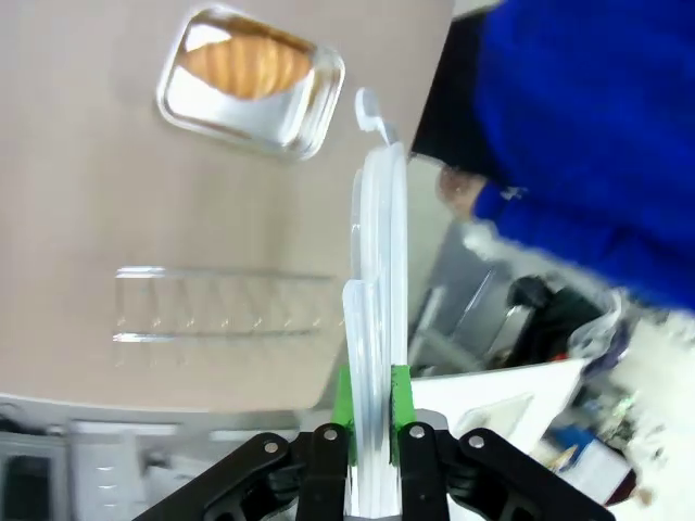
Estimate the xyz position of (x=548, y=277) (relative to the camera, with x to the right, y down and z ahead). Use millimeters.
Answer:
(1074, 39, 1910)

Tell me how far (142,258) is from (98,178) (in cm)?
10.8

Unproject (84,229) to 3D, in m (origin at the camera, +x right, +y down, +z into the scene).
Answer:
(-0.292, -0.045, 0.369)

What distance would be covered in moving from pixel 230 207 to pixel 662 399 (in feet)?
16.64

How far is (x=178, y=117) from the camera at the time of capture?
15.00 inches

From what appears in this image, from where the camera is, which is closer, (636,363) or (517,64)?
(517,64)

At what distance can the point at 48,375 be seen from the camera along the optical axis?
0.39 metres

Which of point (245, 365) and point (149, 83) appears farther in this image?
point (245, 365)

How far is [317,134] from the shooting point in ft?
1.51

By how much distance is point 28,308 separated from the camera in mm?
357

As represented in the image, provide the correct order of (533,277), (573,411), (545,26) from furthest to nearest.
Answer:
(573,411) > (533,277) > (545,26)

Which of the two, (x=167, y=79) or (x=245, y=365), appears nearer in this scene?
(x=167, y=79)

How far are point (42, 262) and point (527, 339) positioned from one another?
79.14 inches

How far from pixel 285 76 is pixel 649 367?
5.14 meters

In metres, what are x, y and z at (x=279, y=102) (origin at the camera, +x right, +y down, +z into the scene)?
(-0.079, -0.197, 0.431)

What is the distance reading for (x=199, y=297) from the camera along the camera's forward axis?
472 millimetres

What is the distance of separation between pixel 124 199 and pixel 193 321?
0.18 m

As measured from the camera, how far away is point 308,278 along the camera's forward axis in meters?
0.55

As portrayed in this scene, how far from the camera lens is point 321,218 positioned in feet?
1.71

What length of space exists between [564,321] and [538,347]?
18.7 cm

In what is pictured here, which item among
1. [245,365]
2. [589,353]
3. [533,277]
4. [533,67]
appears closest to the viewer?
[533,67]

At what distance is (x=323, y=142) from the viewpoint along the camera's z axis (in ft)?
1.58

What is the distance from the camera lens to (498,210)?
1.803ft
